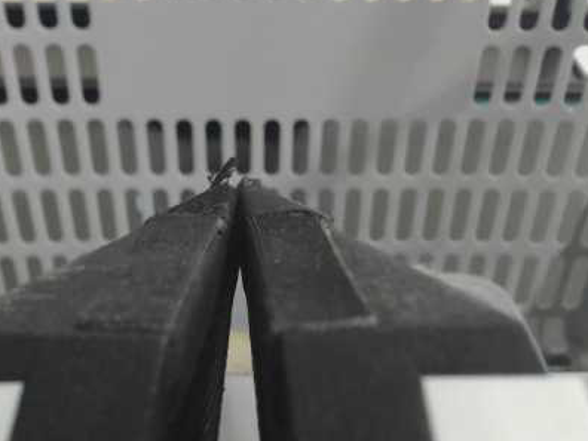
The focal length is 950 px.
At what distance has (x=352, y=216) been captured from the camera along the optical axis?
53.8 centimetres

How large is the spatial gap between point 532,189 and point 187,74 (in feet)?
0.677

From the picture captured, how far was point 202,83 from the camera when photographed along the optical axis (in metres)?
0.472

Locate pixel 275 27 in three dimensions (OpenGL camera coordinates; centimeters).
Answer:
(-0.9, 9.4, -45.5)

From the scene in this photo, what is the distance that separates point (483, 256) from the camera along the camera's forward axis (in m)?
0.557

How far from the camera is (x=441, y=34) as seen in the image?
1.524ft

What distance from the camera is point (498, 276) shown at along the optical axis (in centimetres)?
57.1

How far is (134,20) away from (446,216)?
0.213 meters

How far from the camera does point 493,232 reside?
0.552 m

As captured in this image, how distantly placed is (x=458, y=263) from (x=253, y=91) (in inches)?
6.69

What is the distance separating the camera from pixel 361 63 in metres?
0.472

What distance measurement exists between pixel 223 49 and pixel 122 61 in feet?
0.165

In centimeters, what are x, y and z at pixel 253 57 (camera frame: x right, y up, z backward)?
(-2.0, 8.1, -46.4)

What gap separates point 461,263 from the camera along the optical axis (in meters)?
0.559

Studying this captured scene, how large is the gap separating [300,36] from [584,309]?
0.815ft

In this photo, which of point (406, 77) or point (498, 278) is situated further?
point (498, 278)

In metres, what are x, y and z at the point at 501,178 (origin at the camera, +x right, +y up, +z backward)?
(0.115, 0.023, -0.531)

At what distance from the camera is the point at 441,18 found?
0.458 metres
